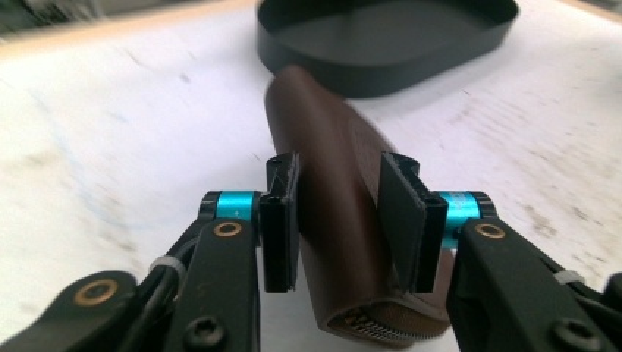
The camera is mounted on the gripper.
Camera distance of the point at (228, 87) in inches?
About 9.5 inches
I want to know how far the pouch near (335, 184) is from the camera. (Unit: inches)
About 4.1 inches
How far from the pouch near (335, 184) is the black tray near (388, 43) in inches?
About 10.2 inches
